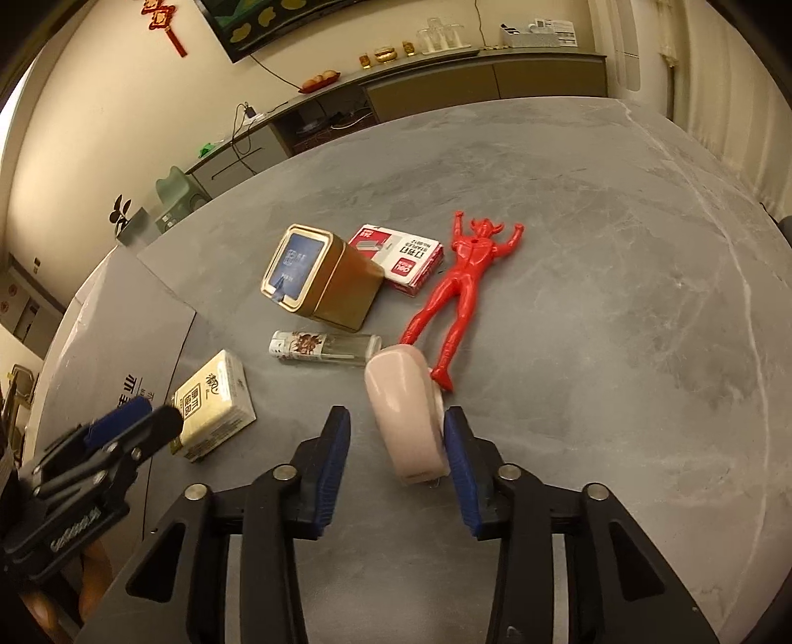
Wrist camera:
First claim: the pink stapler is closer to the camera than the lighter. Second claim: the lighter is closer to the camera than the pink stapler. Which should be accepted, the second claim or the first claim? The first claim
Suppose a radar at the camera lens pinged once. Would the echo off the pink stapler arrive after the echo off the lighter? No
